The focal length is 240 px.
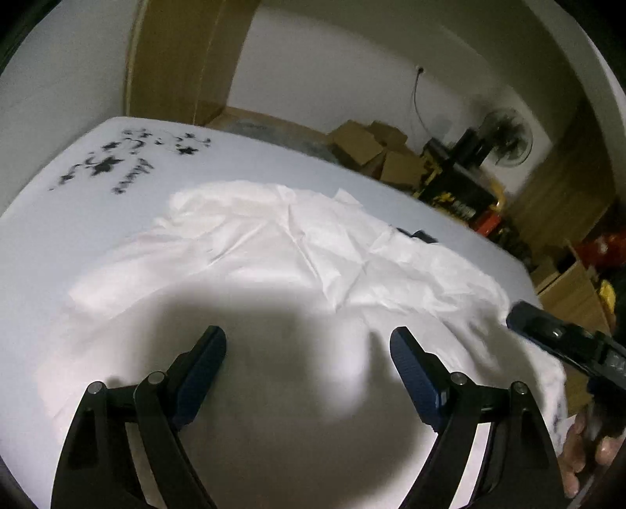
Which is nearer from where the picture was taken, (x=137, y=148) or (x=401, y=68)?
(x=137, y=148)

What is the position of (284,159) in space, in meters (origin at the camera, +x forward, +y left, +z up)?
(0.458, 0.050, 0.212)

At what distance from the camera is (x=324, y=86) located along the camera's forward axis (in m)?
1.283

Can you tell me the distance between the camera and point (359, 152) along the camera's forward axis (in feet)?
3.648

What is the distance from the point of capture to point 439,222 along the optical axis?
51.6 cm

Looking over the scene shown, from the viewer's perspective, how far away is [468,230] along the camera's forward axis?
0.584 m

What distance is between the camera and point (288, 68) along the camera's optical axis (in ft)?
3.907

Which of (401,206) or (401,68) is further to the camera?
(401,68)

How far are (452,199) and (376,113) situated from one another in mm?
784

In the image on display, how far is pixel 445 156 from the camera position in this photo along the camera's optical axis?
127.7 cm

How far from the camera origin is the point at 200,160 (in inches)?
14.65

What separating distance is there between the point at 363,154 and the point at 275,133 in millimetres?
586

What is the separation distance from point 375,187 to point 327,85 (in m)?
1.268

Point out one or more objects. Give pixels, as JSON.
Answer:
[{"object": "fan", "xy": [507, 137]}]

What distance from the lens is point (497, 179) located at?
1.634 meters

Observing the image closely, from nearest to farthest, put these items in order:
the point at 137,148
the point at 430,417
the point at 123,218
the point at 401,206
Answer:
1. the point at 430,417
2. the point at 123,218
3. the point at 137,148
4. the point at 401,206

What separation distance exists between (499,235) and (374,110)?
1432mm

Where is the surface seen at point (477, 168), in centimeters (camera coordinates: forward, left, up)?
(134.3, -122.3, 69.1)
